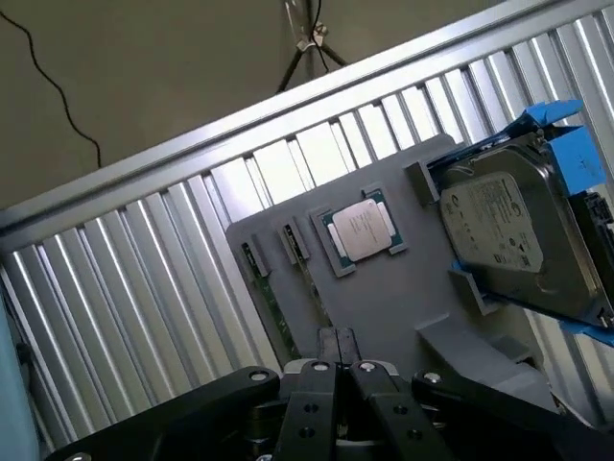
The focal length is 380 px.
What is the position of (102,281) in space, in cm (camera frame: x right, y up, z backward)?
(-18.0, -4.1, -33.1)

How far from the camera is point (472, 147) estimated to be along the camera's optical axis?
0.758 ft

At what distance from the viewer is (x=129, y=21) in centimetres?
120.7

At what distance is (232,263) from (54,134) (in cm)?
121.4

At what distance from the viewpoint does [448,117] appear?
0.323m

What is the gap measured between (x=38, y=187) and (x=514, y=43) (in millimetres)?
1378

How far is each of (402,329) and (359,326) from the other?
0.037 meters

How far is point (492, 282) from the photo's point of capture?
0.270 m

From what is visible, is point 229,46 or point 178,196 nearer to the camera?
point 178,196

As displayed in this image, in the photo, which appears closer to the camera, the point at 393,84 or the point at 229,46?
the point at 393,84

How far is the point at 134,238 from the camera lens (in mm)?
334

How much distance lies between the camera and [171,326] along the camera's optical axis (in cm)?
33.2

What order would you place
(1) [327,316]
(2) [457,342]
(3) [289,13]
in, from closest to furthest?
(2) [457,342], (1) [327,316], (3) [289,13]

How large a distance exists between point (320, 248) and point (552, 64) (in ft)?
0.838

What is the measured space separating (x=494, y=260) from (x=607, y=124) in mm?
194

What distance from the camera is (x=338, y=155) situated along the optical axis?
0.324 metres

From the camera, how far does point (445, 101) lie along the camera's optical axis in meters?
0.324

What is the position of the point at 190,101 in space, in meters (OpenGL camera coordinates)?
(-0.367, 0.423, -1.191)

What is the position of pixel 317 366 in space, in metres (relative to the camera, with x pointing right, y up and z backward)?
(0.003, -0.040, -0.114)

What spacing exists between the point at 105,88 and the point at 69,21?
0.840 feet

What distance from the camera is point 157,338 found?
0.331 metres

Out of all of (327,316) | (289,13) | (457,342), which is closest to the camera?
(457,342)
